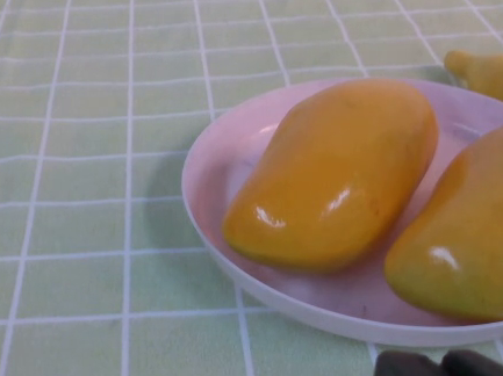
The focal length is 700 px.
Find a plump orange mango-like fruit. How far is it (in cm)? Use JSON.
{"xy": [340, 170], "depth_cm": 27.8}
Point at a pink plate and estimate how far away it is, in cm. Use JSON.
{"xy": [353, 304], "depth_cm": 29.1}
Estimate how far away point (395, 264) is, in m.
0.27
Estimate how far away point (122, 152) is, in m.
0.39
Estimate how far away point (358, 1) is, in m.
0.52
